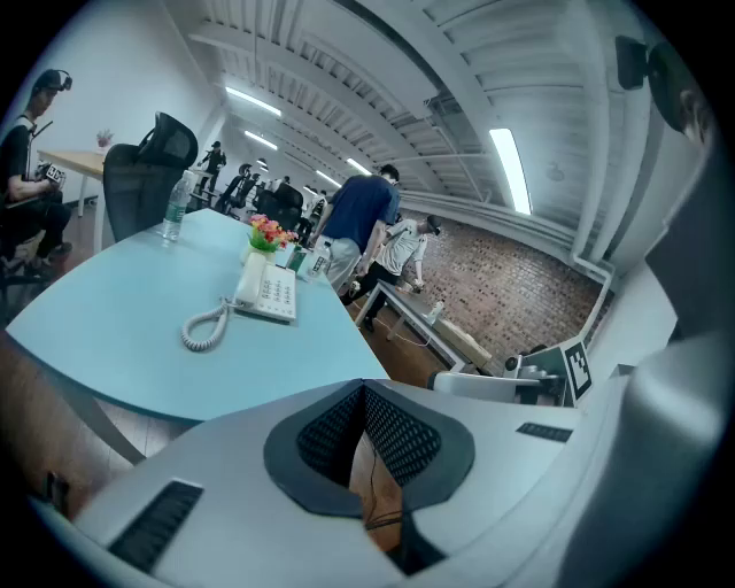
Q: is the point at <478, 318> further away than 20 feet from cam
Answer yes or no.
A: No
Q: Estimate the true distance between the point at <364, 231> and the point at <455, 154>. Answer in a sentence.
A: The vector from the point at <364, 231> to the point at <455, 154> has a length of 6.1 feet.
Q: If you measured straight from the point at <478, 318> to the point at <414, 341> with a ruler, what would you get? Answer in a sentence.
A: The straight-line distance between the point at <478, 318> and the point at <414, 341> is 3.7 feet.
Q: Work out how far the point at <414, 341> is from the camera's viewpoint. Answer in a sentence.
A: The point at <414, 341> is at a depth of 9.3 feet.
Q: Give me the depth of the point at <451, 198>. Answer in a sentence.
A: The estimated depth of the point at <451, 198> from the camera is 9.5 feet.
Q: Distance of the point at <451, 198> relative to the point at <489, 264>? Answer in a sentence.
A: In the real scene, the point at <489, 264> and the point at <451, 198> are separated by 4.8 feet, point to point.
